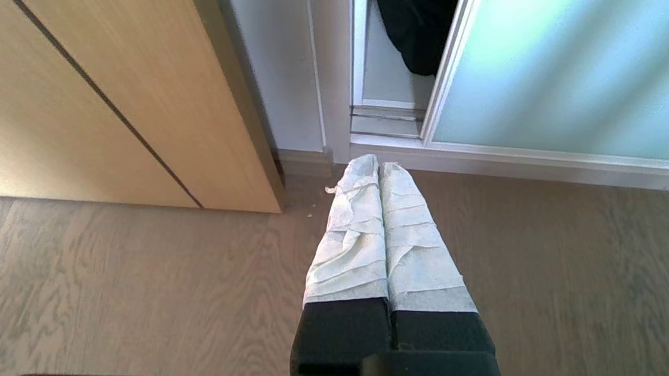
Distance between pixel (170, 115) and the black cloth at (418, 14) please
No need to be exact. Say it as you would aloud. Forty-six centimetres.
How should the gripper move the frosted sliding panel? Push its frame gently along the track.
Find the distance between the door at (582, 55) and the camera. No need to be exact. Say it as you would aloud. Fifty-one centimetres.
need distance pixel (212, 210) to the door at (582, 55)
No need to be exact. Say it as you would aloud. Sixty-seven centimetres.
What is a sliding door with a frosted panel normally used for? It closes off a space while letting light through and hiding what is behind it.
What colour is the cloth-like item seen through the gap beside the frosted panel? Black
